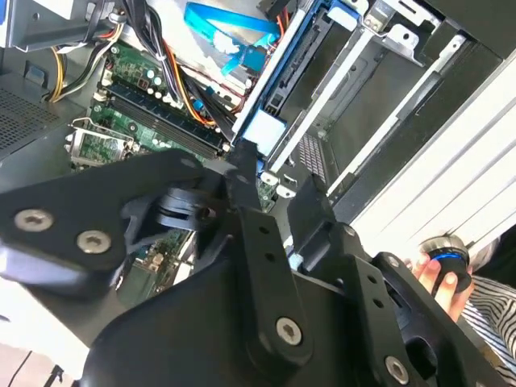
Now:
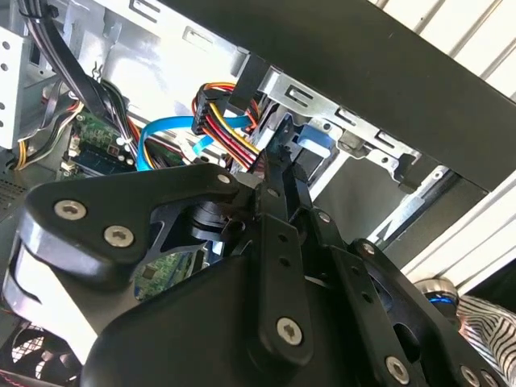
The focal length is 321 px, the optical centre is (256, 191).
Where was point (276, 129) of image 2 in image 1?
[308, 10]
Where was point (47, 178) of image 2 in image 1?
[77, 115]
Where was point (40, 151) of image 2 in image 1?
[74, 83]
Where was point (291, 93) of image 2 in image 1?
out of view
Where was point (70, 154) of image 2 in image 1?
[103, 83]
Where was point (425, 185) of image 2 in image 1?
[442, 57]
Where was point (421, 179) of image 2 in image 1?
[439, 50]
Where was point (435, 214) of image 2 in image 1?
[452, 86]
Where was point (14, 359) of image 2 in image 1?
hidden
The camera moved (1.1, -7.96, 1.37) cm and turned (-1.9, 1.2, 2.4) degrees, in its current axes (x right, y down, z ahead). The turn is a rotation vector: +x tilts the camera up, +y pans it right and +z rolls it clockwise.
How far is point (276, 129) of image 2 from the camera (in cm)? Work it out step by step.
Match in image 1: (308, 10)
Lens distortion: small
Corrected for the turn = (308, 10) rotated by (1.9, -1.2, -2.4) degrees = (294, -6)
Parallax in y = -6 - 129 = -135 px
Pixels from centre = -6 - 191 = -197 px
Depth = (focal length * move down - pixels from centre * move ahead) / parallax = (321 * (-7.96) - (-197) * 1.37) / (-135) = (-2555.16 - (-269.89)) / (-135) = -2285.27 / (-135) = 16.9 cm
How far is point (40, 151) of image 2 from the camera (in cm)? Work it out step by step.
Match in image 1: (74, 83)
Lens distortion: small
Corrected for the turn = (74, 83) rotated by (1.9, -1.2, -2.4) degrees = (58, 78)
Parallax in y = 78 - 151 = -73 px
Pixels from centre = 78 - 191 = -113 px
Depth = (focal length * move down - pixels from centre * move ahead) / parallax = (321 * (-7.96) - (-113) * 1.37) / (-73) = (-2555.16 - (-154.81)) / (-73) = -2400.35 / (-73) = 32.9 cm
